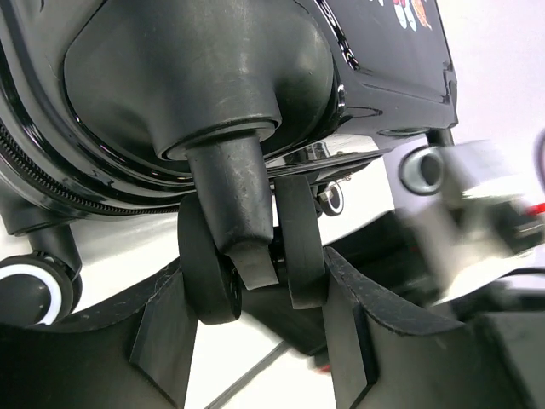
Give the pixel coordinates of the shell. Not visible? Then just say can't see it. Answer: x=196, y=77
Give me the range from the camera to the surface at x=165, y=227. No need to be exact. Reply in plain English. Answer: The range from the camera to the surface at x=165, y=227 is 13 inches.
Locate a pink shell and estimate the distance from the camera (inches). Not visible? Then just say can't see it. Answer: can't see it
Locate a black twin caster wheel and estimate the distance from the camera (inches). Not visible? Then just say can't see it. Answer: x=207, y=264, 4 inches
